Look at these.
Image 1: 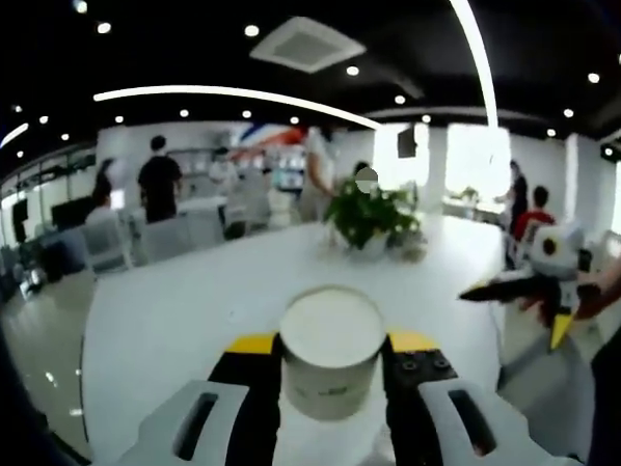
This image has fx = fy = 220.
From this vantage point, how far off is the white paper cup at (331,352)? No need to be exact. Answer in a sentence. In camera coordinates, the white paper cup at (331,352) has a depth of 9 cm.
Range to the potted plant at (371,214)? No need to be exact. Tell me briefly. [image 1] The potted plant at (371,214) sits 78 cm from the camera.
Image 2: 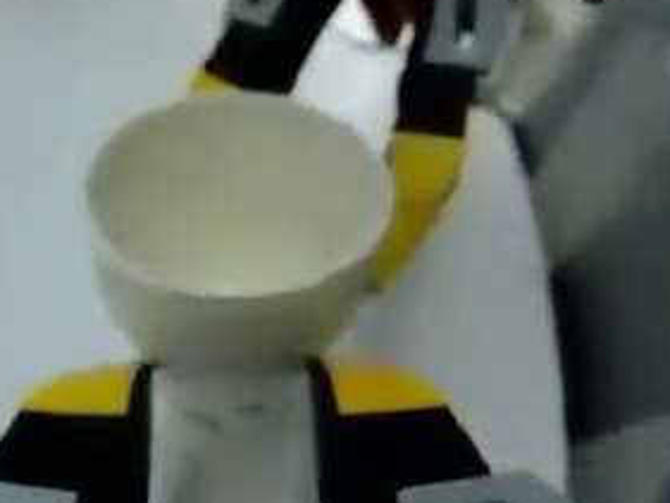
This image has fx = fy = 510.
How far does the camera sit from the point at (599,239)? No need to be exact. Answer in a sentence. The distance between the lens and the point at (599,239) is 30 cm.
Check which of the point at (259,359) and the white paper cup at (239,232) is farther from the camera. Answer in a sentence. Between the point at (259,359) and the white paper cup at (239,232), the object deeper in the scene is the white paper cup at (239,232).
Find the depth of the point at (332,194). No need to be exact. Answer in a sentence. The z-distance from the camera to the point at (332,194) is 13 cm.
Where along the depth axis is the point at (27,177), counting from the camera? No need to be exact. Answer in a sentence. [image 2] The camera is separated from the point at (27,177) by 29 cm.
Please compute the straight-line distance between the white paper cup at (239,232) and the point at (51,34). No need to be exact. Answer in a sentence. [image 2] The 3D distance between the white paper cup at (239,232) and the point at (51,34) comes to 47 cm.
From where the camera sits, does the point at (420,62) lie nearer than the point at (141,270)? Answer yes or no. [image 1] no
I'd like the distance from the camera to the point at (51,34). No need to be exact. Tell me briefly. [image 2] The point at (51,34) is at a depth of 44 cm.
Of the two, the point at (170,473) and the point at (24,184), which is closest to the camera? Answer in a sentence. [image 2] Of the point at (170,473) and the point at (24,184), the one in front from the camera's view is the point at (170,473).
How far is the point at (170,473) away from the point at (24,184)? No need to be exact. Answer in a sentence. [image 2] Between the point at (170,473) and the point at (24,184), the distance is 21 cm.
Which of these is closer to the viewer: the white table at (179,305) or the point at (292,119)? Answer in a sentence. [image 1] Comparing the white table at (179,305) and the point at (292,119), the smaller distance from the camera belongs to the white table at (179,305).
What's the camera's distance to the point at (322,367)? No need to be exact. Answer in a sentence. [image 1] As far as I can tell, the point at (322,367) is 8 cm from the camera.
